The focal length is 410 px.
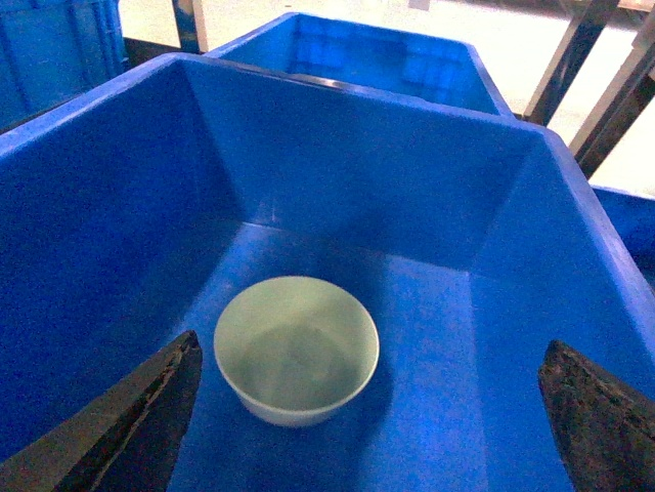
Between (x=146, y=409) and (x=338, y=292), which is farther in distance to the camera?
(x=338, y=292)

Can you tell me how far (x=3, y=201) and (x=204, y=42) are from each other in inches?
26.30

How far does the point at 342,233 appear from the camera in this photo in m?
0.46

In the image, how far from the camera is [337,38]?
74.3cm

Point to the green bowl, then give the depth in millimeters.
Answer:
[298,352], 347 millimeters

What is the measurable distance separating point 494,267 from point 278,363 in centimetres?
21.8

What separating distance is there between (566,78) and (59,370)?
797 mm

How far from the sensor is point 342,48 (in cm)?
74.9

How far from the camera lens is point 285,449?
28.7 cm

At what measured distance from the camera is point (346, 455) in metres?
0.29

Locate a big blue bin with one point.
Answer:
(491, 339)

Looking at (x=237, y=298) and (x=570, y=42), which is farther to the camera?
(x=570, y=42)

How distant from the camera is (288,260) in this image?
0.44 metres

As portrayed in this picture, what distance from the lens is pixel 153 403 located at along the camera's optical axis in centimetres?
7.9

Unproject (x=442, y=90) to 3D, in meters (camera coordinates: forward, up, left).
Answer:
(0.756, 0.301, -0.197)

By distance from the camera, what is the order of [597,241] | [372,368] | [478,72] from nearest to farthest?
[597,241], [372,368], [478,72]

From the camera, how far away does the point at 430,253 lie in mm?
453

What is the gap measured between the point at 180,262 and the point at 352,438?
238 mm

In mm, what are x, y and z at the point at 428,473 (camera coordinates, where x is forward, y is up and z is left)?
(289, -156, -65)
